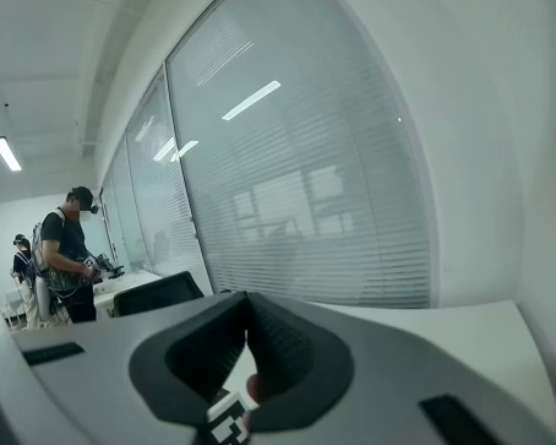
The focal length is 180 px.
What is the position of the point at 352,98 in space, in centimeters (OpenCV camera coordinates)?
(23.9, -36.7, 48.2)

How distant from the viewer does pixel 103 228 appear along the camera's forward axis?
3.018m

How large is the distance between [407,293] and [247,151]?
30.20 inches

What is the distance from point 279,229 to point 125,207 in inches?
82.93

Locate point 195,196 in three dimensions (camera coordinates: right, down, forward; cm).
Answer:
(-45.9, -13.8, 95.3)

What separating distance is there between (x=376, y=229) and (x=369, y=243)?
4.9 centimetres

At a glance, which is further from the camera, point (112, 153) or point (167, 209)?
point (112, 153)

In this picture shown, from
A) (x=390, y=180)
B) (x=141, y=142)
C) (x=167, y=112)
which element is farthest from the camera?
(x=141, y=142)

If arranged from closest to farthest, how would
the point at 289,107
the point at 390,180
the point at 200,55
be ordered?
the point at 390,180 → the point at 289,107 → the point at 200,55

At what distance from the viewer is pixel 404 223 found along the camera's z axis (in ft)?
1.660

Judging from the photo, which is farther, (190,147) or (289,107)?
(190,147)

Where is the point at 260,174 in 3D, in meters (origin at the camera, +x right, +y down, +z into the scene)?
(-0.068, -0.189, 0.712)

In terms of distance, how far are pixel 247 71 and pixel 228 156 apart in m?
0.382

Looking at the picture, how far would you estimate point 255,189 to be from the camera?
2.427ft

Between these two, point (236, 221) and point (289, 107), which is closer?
point (289, 107)

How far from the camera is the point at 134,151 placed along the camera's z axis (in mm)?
1352

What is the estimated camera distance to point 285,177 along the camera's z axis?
65.9cm

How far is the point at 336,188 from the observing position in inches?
22.93

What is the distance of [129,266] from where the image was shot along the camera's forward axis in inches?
87.18

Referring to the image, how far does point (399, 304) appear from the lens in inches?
21.59

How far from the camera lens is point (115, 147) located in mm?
1664

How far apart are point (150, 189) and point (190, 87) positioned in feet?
2.888

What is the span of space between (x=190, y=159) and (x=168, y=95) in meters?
0.526
